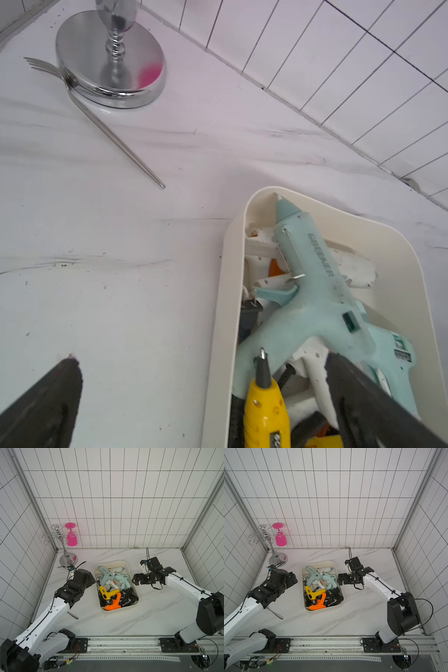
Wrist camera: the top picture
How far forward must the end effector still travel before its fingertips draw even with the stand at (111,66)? 33.0 cm
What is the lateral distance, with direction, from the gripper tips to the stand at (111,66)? Left by 11.1 cm
